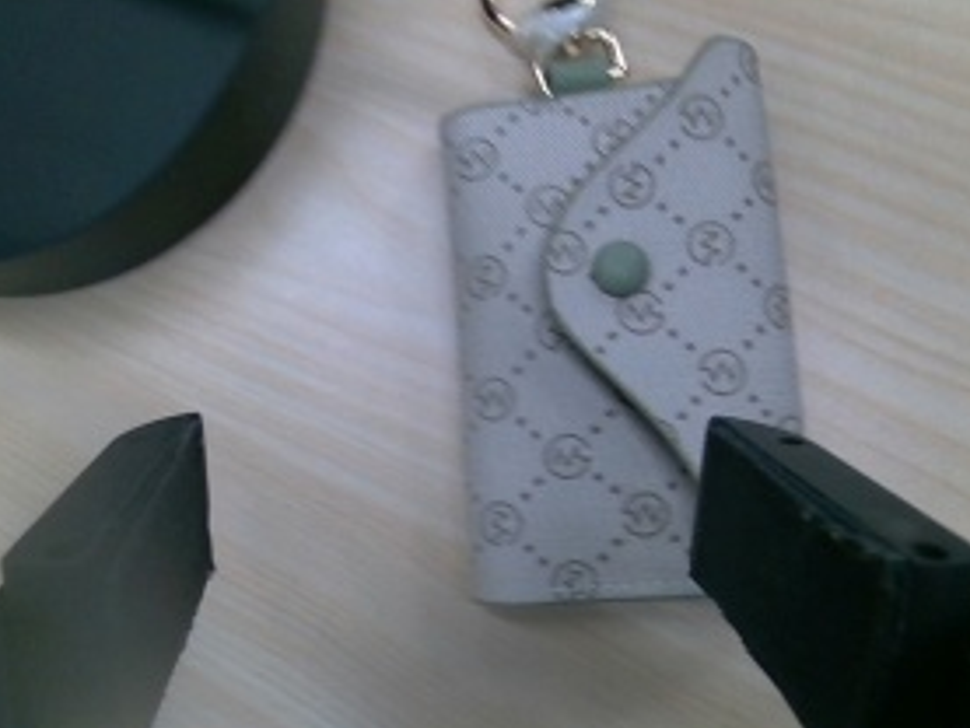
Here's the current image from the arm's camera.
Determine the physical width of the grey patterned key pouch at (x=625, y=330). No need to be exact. 6 centimeters.
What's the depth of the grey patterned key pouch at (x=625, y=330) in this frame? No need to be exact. 14 centimeters.
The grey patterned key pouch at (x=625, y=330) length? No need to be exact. 10 centimeters.
